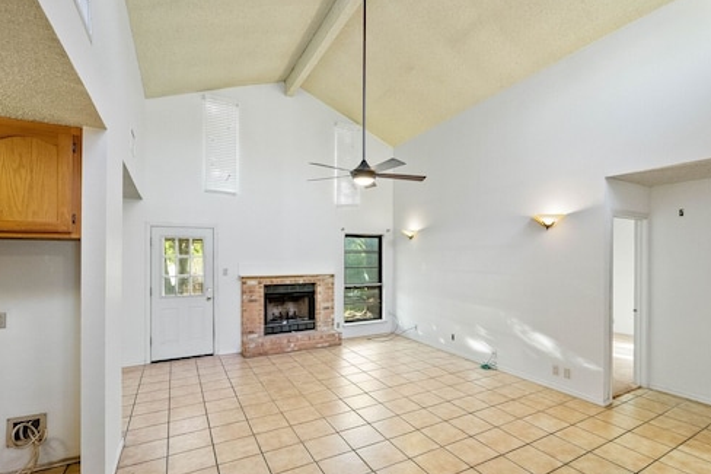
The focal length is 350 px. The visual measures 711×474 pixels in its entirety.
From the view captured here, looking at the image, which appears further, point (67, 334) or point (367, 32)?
point (367, 32)

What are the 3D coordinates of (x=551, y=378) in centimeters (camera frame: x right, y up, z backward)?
(235, -169, -401)

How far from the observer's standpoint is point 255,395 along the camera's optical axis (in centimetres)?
392

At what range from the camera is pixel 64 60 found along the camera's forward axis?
1639 mm

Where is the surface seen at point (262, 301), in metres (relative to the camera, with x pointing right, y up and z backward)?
(-1.50, -1.07, -5.84)

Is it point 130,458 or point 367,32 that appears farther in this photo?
point 367,32

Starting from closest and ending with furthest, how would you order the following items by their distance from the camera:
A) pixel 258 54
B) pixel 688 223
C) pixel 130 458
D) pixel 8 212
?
pixel 8 212 → pixel 130 458 → pixel 688 223 → pixel 258 54

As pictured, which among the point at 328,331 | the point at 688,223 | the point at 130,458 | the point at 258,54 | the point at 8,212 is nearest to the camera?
the point at 8,212

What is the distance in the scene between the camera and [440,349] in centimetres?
580

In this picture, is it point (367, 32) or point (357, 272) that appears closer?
point (367, 32)

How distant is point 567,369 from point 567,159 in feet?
7.89

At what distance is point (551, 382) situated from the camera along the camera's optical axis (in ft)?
13.1

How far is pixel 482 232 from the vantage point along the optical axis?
5088 millimetres

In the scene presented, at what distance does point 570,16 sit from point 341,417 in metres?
4.57

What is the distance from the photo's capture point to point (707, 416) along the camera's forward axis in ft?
10.6

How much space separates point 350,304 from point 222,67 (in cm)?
438

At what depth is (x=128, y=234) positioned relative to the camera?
519cm

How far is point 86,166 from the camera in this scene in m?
2.38

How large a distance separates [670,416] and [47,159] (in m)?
5.65

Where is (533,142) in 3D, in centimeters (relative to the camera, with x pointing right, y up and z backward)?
(225, 117, -440)

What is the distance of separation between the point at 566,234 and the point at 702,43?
6.46 feet

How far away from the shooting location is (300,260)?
6285 millimetres

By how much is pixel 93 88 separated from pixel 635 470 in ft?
14.4
